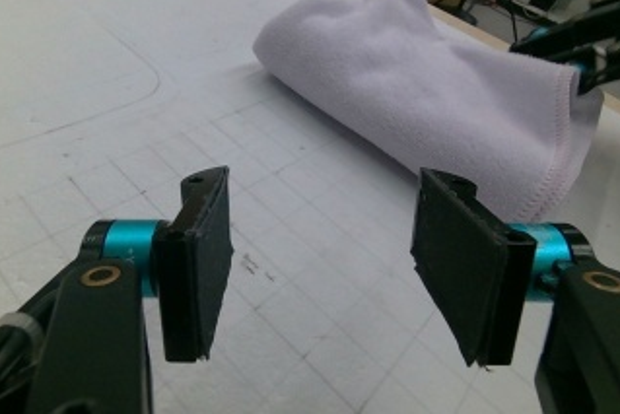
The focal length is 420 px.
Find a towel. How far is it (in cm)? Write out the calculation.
Pixel: (414, 84)
Endpoints: (289, 8), (580, 167)
Size in pixels = sqrt((580 - 289)**2 + (167 - 8)**2) = 332 px
Actual size ~ 18.0 cm
Depth = focal length * actual size / size in pixels = 420 * 18.0 / 332 = 22.8 cm
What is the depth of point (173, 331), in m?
0.08
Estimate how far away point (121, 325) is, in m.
0.06
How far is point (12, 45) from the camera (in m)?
0.24
